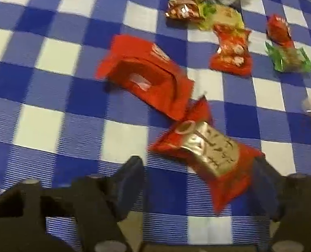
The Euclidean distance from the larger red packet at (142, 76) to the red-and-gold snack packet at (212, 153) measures 6.8 centimetres.
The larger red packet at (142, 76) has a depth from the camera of 19.8 centimetres.
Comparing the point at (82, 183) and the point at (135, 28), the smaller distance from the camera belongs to the point at (82, 183).
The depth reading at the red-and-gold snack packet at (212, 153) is 17.3 centimetres.
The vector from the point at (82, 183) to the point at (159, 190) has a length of 8.9 centimetres.
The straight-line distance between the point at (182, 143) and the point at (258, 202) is 6.9 centimetres.
